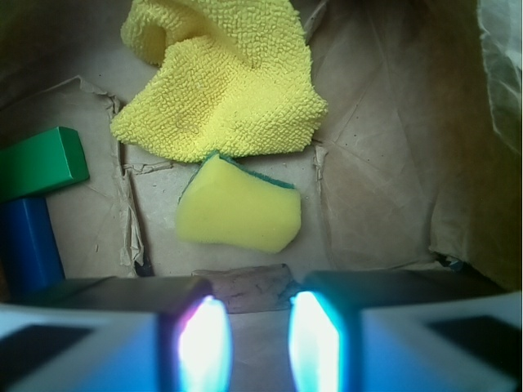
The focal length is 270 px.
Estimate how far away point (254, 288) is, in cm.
15.1
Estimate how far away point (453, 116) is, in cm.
12.7
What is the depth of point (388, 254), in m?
0.148
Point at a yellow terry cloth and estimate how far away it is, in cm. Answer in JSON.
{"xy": [231, 91], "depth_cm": 12.9}
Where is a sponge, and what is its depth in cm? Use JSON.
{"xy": [233, 206], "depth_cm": 12.5}
